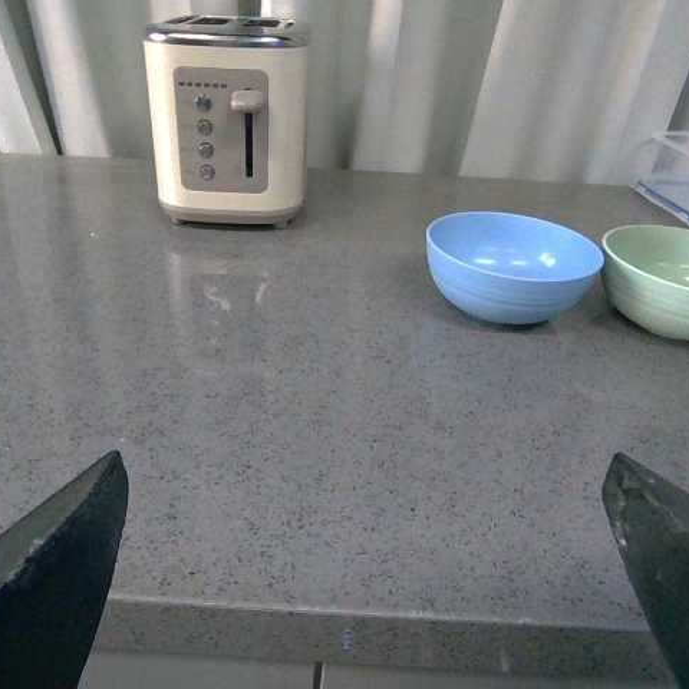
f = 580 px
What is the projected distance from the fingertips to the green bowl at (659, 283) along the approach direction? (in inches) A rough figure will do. about 11 inches
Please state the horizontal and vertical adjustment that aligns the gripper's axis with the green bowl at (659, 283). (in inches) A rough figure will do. right 9 inches / down 3 inches
